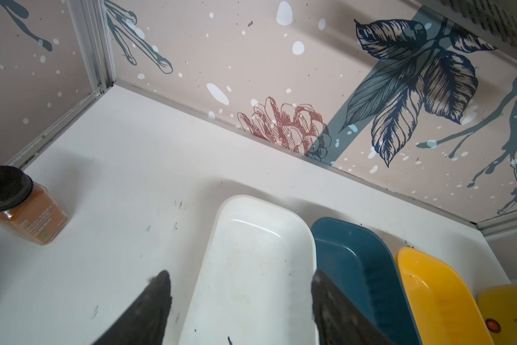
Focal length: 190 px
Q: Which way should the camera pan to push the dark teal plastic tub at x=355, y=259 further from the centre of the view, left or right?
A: left
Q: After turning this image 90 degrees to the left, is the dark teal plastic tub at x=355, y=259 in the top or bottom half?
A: top
